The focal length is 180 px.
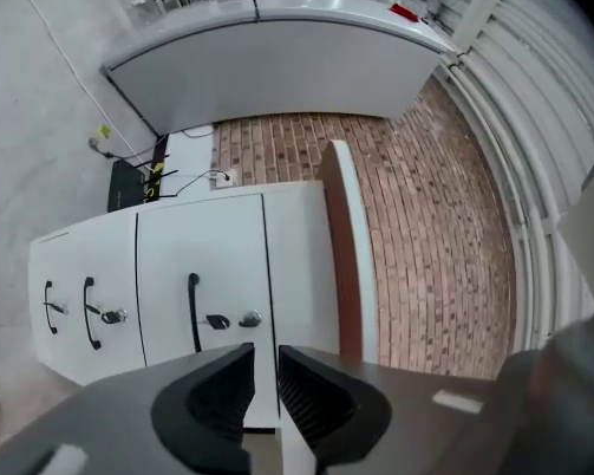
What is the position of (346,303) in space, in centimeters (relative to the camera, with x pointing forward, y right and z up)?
(17.7, 5.3, -6.7)

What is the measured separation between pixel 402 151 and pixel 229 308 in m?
1.28

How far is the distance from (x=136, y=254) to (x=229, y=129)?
104.0cm

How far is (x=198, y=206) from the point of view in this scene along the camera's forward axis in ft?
0.69

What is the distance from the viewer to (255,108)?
0.86 m

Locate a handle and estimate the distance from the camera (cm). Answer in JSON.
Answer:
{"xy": [191, 311], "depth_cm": 16.9}

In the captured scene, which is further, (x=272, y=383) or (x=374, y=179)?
(x=374, y=179)

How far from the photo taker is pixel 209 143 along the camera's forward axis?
90.2 cm

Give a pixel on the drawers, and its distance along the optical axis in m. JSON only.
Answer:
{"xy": [223, 255], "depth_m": 0.200}

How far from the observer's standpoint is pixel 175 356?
0.16m

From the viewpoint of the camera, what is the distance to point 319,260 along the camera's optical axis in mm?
210

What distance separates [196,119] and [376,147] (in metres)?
1.05

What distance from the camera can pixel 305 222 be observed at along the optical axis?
21.9cm

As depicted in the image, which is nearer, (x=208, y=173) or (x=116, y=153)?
(x=116, y=153)

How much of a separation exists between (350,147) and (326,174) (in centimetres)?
93.1

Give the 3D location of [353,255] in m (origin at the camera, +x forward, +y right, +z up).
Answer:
(0.164, 0.053, -0.016)

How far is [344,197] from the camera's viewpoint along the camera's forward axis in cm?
17.7

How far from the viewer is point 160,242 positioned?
0.19 meters

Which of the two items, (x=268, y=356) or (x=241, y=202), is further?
(x=241, y=202)
